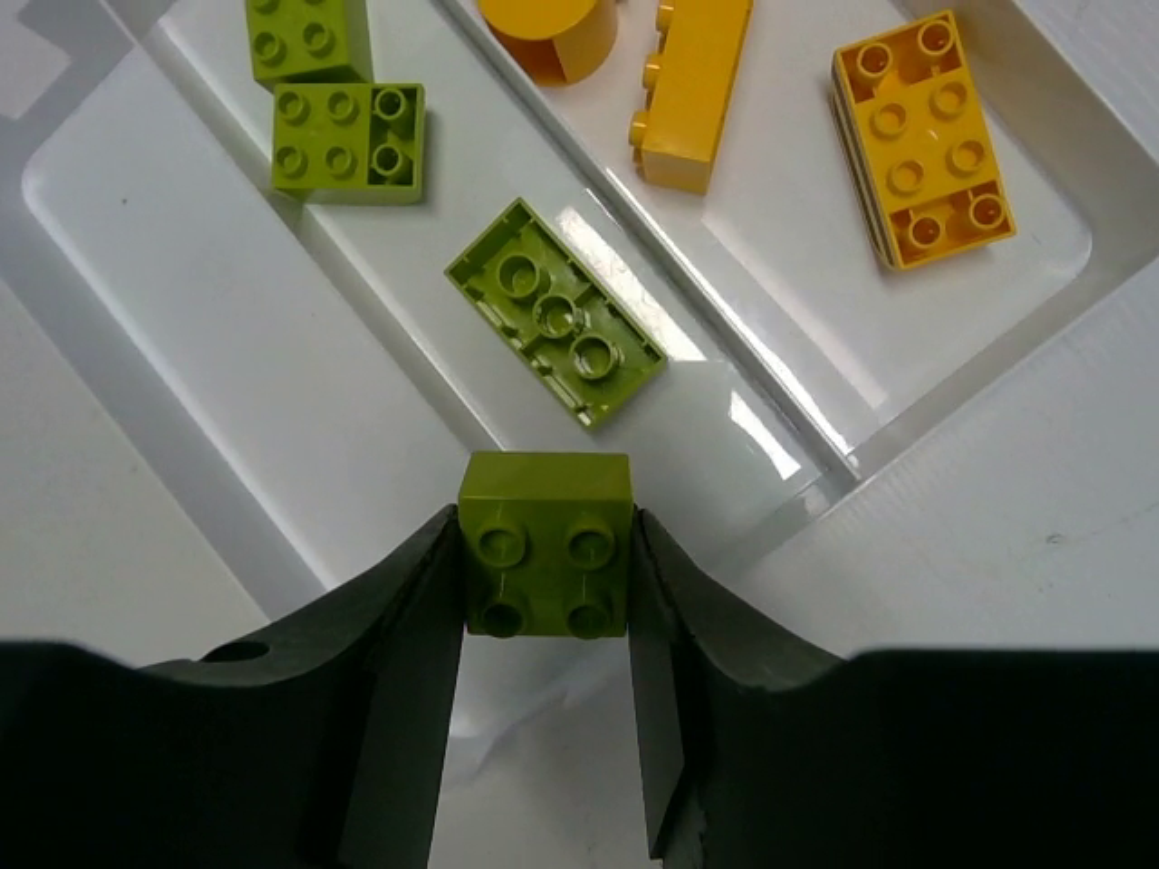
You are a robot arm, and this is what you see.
Is the square lime brick at (348, 140) narrow enough to fit between the fingers when they open to 9 cm? Yes or no?

yes

Left or right: which way does the studs-up lime brick at (545, 516) travel to reach the square lime brick at (348, 140) in this shot?

left

To be at the studs-up lime brick at (545, 516), must the square lime brick at (348, 140) go farther from the camera or closer to it?

closer

Judging by the image, which way, down or up, should the square lime brick at (348, 140) go to reach the studs-up lime brick at (545, 516)?

down

